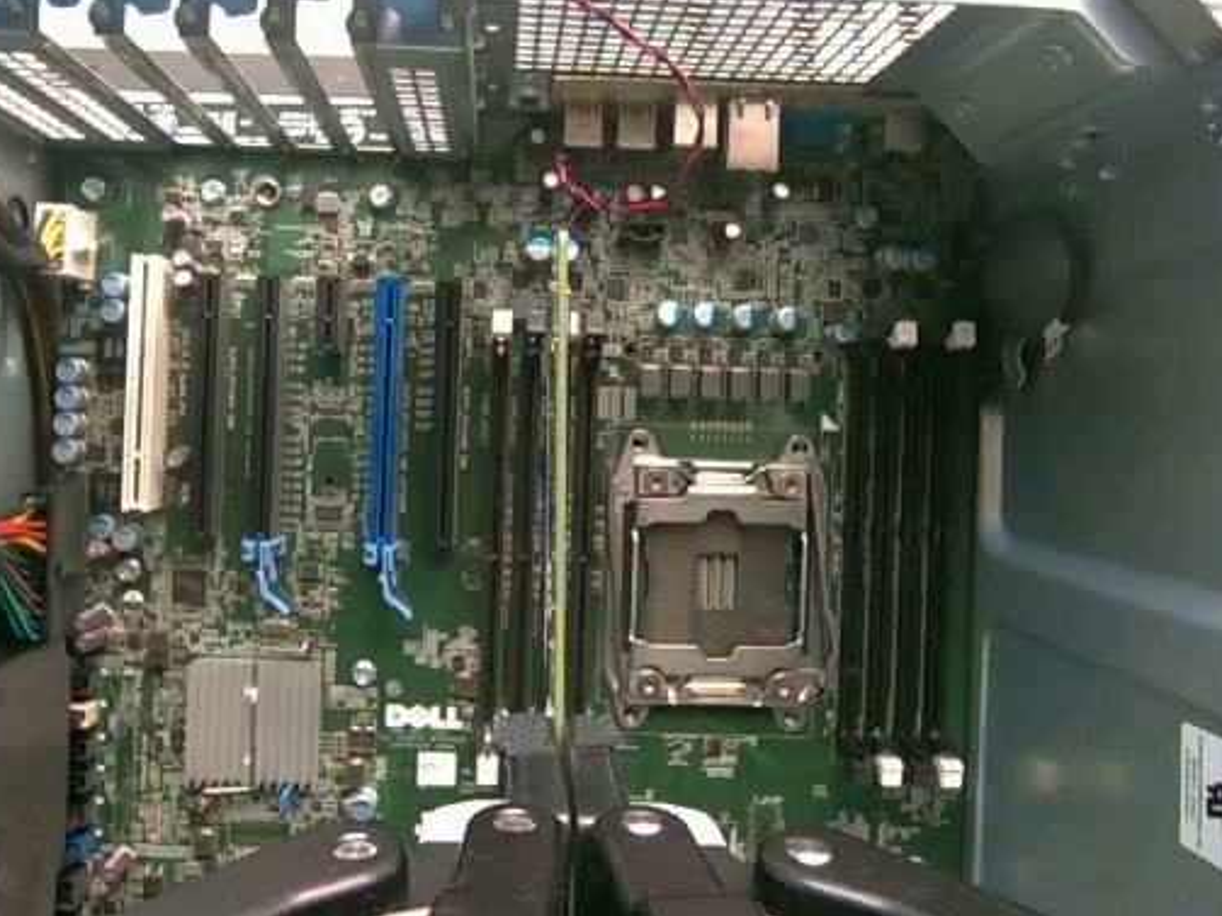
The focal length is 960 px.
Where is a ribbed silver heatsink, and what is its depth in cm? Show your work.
Pixel: (253, 722)
Edges: (184, 719), (320, 723)
Size in pixels = sqrt((320 - 184)**2 + (723 - 719)**2) = 136 px
Real size ~ 4.5 cm
Distance from the camera = focal length * real size / size in pixels = 960 * 4.5 / 136 = 31.8 cm
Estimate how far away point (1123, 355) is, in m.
0.263
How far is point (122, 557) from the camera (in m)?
0.331
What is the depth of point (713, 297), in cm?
33.6
